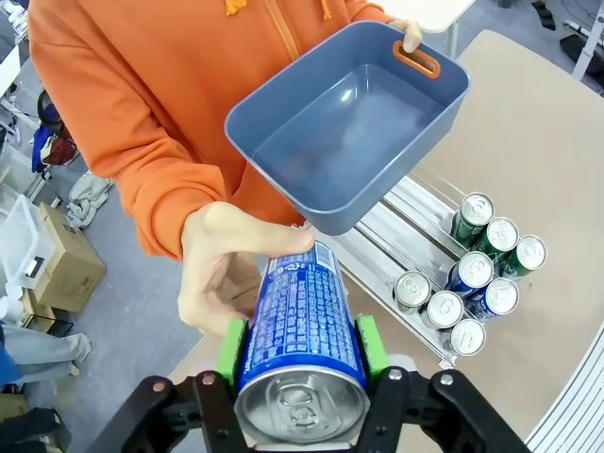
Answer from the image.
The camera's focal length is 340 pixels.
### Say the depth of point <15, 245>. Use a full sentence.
Point <15, 245> lies at roughly 156.1 cm from the camera.

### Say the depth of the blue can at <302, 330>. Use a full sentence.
The blue can at <302, 330> lies at roughly 11.8 cm from the camera.

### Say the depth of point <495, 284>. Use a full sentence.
Point <495, 284> lies at roughly 41.1 cm from the camera.

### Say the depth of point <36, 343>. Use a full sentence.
Point <36, 343> lies at roughly 130.0 cm from the camera.

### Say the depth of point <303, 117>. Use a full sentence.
Point <303, 117> lies at roughly 48.3 cm from the camera.

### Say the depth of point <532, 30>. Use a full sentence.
Point <532, 30> lies at roughly 172.2 cm from the camera.

